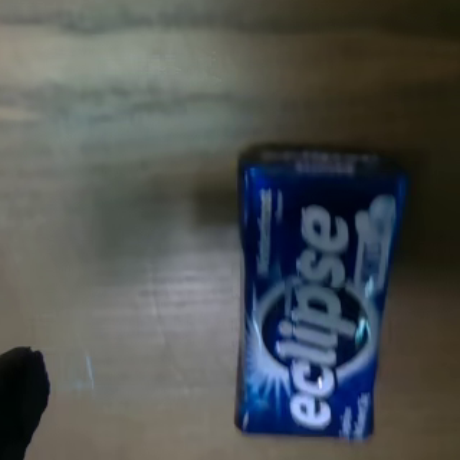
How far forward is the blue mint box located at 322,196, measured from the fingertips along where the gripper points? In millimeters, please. 19 mm ahead.
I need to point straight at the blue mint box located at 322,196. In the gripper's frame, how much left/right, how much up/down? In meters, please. It's 0.010 m to the right and 0.027 m up.
